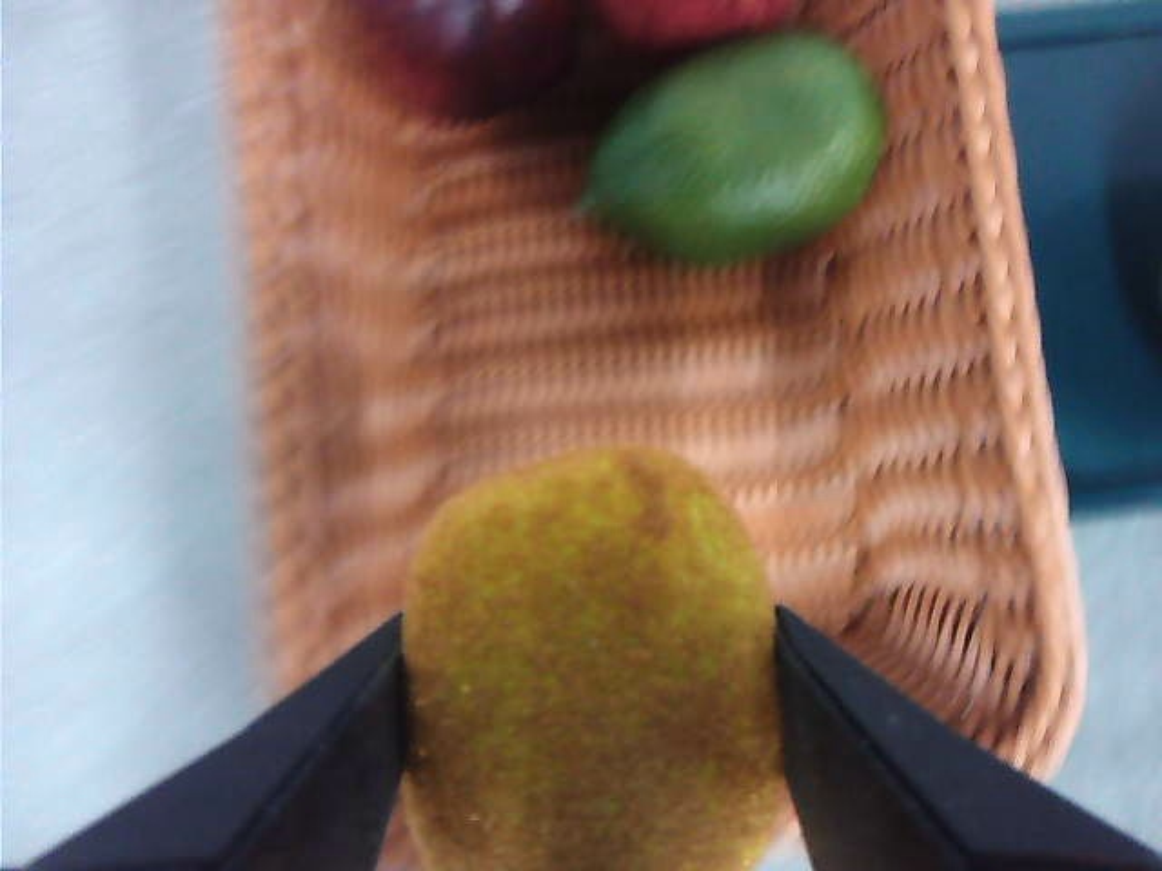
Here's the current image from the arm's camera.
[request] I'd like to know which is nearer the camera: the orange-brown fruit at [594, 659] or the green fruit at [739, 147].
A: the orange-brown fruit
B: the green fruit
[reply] A
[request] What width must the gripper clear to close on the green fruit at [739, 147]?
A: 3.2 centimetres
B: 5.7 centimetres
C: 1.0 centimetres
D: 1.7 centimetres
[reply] B
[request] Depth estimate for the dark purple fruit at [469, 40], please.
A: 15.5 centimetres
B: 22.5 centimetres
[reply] B
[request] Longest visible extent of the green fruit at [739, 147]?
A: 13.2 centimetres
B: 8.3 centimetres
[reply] B
